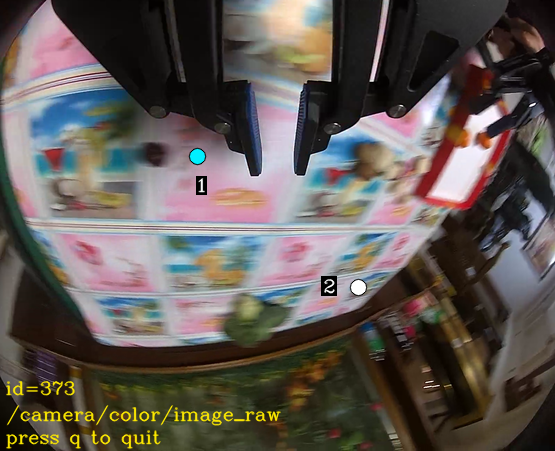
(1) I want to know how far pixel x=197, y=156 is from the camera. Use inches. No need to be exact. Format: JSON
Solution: {"estimate_in": 6}
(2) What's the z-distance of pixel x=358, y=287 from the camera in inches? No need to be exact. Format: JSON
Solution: {"estimate_in": 21}
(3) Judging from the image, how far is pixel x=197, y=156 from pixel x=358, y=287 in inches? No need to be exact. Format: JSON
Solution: {"estimate_in": 20}
